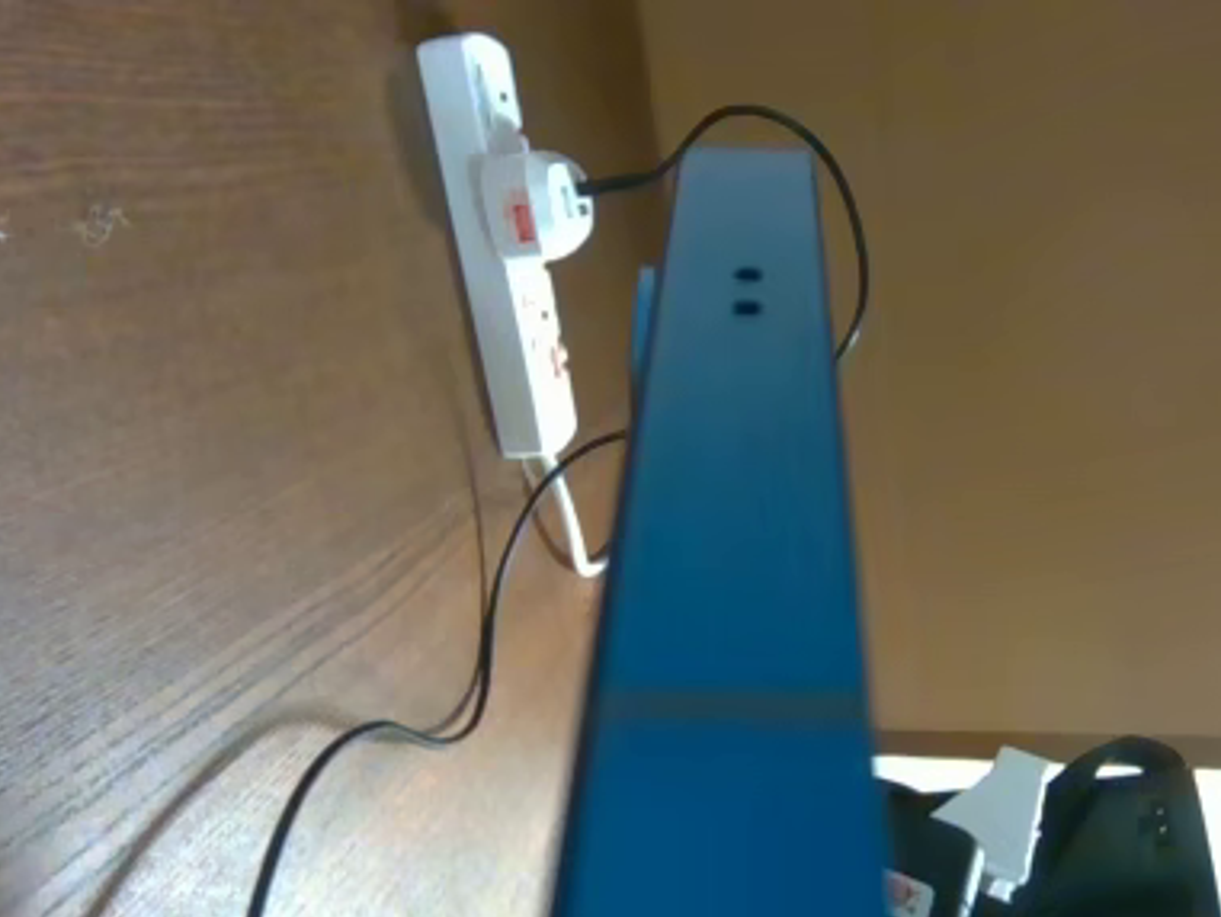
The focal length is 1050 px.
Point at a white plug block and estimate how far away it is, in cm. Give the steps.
Position in the image: (466, 62)
Edges: (460, 255), (589, 227)
Size in pixels = √((589 - 460)² + (255 - 227)²) = 132 px
Actual size ≈ 6.5 cm
Distance from the camera = focal length × actual size / size in pixels = 1050 × 6.5 / 132 = 51.7 cm
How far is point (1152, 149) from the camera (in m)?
0.79
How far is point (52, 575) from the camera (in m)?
0.28
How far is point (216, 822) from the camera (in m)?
0.34
